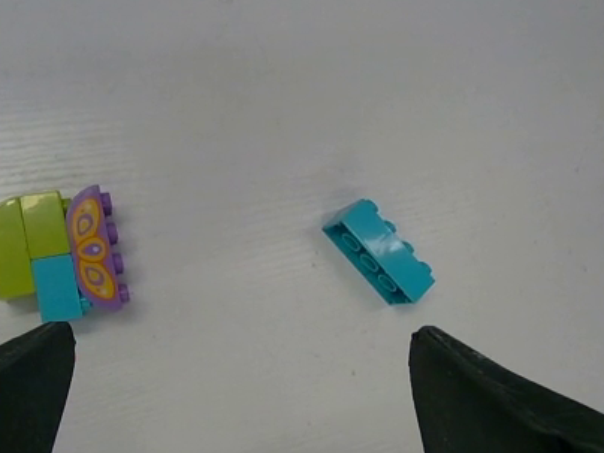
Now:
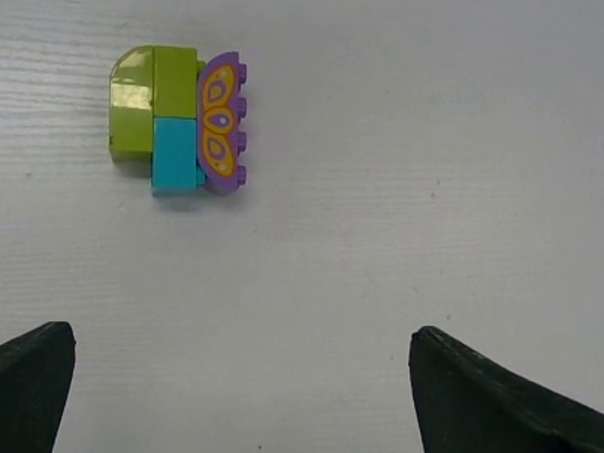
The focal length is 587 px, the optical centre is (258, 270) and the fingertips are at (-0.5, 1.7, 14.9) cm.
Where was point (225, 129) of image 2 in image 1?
[99, 256]
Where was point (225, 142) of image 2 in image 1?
[101, 268]
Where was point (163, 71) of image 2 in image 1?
[32, 216]
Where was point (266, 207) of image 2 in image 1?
[157, 314]
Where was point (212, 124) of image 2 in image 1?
[86, 254]
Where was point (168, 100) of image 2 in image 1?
[41, 242]
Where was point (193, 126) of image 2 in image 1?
[69, 260]
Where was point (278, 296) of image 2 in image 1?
[187, 392]
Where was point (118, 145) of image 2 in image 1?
[2, 293]
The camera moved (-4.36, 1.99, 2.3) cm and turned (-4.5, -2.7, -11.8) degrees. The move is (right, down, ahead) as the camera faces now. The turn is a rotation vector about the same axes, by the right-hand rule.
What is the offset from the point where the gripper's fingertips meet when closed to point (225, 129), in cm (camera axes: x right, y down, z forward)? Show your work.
Match in image 1: (99, 256)
Lens distortion: small
With the camera's turn undone = (99, 256) rotated by (4.5, 2.7, 11.8) degrees = (138, 181)
Shift in x = 138 − 225 = -87 px
Pixels from centre = 138 − 258 = -120 px
Depth = (focal length × move right − pixels from centre × move ahead) ÷ shift = (587 × (-4.36) − (-120) × 2.3) ÷ (-87) = (-2559.32 − (-276)) ÷ (-87) = -2283.32 ÷ (-87) = 26.2 cm
Right of the camera = (x − centre x) × depth ÷ focal length = (225 − 258) × 26.2 ÷ 587 = -1.5 cm
Down from the camera = (y − centre y) × depth ÷ focal length = (129 − 270) × 26.2 ÷ 587 = -6.3 cm
Offset = (right, down, depth) − fingertips = (-1.5, -6.3, 26.2) − (-0.5, 1.7, 14.9) = (-1.0, -8.0, 11.3) cm
Between the fingers? no
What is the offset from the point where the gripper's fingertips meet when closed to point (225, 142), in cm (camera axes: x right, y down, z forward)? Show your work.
Match in image 1: (101, 268)
Lens distortion: small
With the camera's turn undone = (101, 268) rotated by (4.5, 2.7, 11.8) degrees = (138, 193)
Shift in x = 138 − 225 = -87 px
Pixels from centre = 138 − 258 = -120 px
Depth = (focal length × move right − pixels from centre × move ahead) ÷ shift = (587 × (-4.36) − (-120) × 2.3) ÷ (-87) = (-2559.32 − (-276)) ÷ (-87) = -2283.32 ÷ (-87) = 26.2 cm
Right of the camera = (x − centre x) × depth ÷ focal length = (225 − 258) × 26.2 ÷ 587 = -1.5 cm
Down from the camera = (y − centre y) × depth ÷ focal length = (142 − 270) × 26.2 ÷ 587 = -5.7 cm
Offset = (right, down, depth) − fingertips = (-1.5, -5.7, 26.2) − (-0.5, 1.7, 14.9) = (-1.0, -7.4, 11.3) cm
Between the fingers? no
